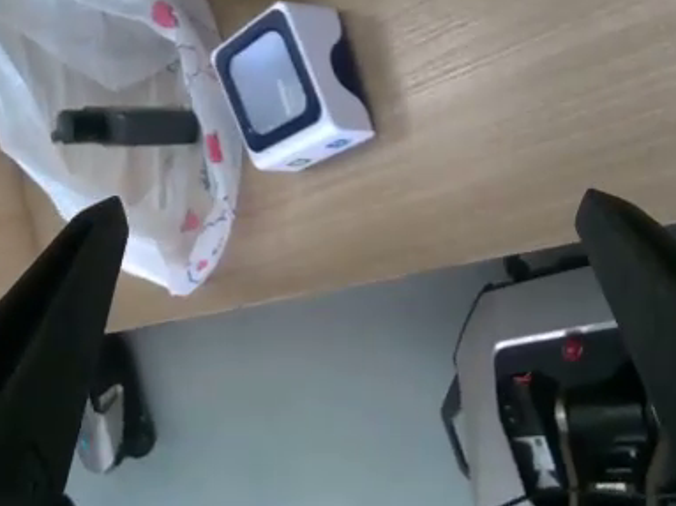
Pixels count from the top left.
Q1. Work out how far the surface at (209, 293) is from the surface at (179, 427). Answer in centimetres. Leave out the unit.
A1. 156.7

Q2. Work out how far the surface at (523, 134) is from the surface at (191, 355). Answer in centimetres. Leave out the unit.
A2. 169.2

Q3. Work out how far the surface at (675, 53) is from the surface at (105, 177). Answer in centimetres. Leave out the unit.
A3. 55.1

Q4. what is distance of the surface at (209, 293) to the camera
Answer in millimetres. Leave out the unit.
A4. 621

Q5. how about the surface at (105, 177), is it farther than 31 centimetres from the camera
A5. yes

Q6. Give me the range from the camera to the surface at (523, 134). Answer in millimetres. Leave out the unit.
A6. 394

